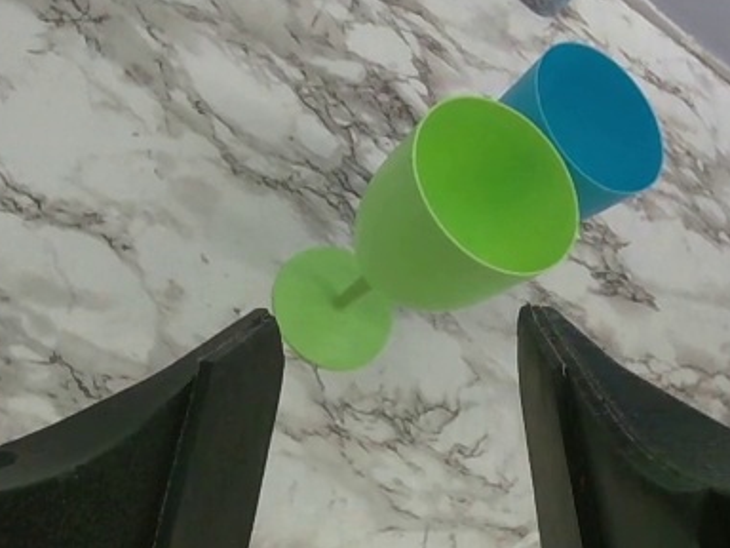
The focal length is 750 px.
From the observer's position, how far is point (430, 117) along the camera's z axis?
0.301 metres

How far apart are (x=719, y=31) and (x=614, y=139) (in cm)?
48.5

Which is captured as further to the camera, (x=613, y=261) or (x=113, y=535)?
(x=613, y=261)

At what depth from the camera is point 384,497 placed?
41.3 centimetres

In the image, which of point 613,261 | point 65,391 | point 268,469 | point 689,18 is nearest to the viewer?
point 65,391

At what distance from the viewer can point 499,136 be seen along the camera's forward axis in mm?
331

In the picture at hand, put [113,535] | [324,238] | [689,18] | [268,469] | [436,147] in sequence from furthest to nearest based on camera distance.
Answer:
[689,18] → [324,238] → [268,469] → [436,147] → [113,535]

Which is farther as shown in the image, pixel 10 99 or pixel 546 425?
pixel 10 99

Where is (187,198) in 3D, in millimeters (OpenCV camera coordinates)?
(-98, -42, 422)

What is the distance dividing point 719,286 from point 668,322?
86 millimetres

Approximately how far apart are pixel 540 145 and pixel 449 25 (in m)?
0.285

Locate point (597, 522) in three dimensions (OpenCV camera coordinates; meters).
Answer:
(0.026, 0.027, 0.081)

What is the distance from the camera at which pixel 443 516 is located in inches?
16.76

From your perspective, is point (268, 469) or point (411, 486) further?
point (411, 486)

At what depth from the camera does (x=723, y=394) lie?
1.875 ft

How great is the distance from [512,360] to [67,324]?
267 millimetres

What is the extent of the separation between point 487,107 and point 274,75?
0.203m

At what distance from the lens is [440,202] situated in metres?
0.361

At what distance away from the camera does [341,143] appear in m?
0.484

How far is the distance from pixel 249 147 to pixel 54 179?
11.1 centimetres

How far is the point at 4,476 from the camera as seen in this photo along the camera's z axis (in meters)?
0.073

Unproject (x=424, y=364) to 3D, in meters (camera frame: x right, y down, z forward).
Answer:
(0.037, 0.054, 0.455)

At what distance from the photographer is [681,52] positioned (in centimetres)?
73.1
